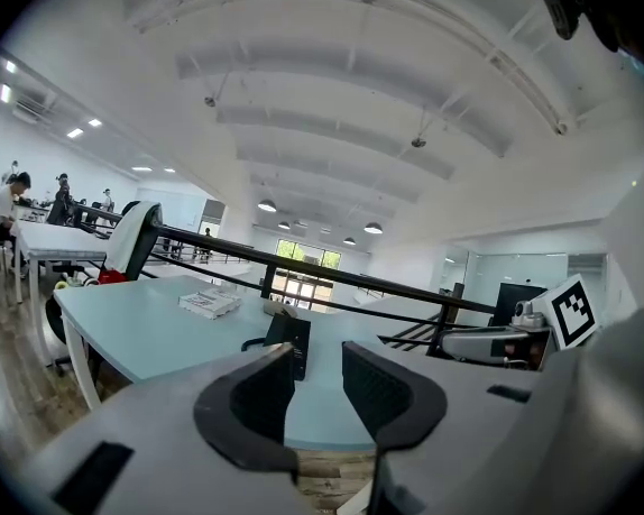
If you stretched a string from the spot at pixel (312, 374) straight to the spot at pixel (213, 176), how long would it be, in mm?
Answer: 5022 mm
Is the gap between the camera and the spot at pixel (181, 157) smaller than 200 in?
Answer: yes
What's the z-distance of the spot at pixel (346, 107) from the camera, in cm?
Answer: 249.0 cm
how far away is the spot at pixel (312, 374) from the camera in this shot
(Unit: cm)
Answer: 39.2 cm
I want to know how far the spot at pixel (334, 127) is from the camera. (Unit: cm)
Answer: 304.6 cm
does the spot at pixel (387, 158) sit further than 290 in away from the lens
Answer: no
